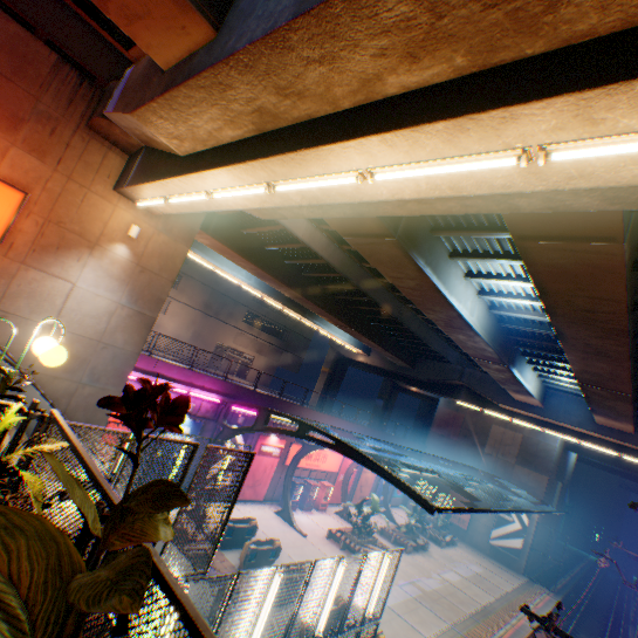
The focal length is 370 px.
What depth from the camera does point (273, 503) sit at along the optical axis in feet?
87.4

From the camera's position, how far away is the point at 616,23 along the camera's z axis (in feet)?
11.5

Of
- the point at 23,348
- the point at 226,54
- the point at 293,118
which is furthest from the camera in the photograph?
the point at 23,348

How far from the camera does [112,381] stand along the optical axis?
1350 centimetres

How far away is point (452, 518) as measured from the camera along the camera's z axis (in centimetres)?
3863

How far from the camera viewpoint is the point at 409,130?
4870mm

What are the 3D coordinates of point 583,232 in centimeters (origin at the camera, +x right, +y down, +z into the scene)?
(546, -179, 784)

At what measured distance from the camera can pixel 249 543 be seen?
55.4 ft

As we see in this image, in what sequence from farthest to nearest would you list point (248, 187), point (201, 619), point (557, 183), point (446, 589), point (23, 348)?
point (446, 589)
point (23, 348)
point (248, 187)
point (557, 183)
point (201, 619)

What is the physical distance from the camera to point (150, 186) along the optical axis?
10.7 meters

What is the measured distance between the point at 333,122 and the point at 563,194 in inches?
147

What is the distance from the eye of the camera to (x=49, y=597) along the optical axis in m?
1.18

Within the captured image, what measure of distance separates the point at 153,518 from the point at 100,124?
13716mm

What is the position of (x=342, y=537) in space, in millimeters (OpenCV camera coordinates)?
(1460, 13895, 23835)

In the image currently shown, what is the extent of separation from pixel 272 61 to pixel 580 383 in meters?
20.6

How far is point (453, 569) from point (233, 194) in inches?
1248

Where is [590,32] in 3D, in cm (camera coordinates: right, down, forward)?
(261, -276, 365)

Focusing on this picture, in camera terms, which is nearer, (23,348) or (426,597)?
(23,348)

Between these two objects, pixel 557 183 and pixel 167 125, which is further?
pixel 167 125

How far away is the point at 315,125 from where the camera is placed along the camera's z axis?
20.4ft

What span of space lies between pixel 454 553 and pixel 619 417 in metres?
18.4

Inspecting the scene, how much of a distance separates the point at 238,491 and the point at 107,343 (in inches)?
344

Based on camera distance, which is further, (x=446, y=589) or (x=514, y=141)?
(x=446, y=589)
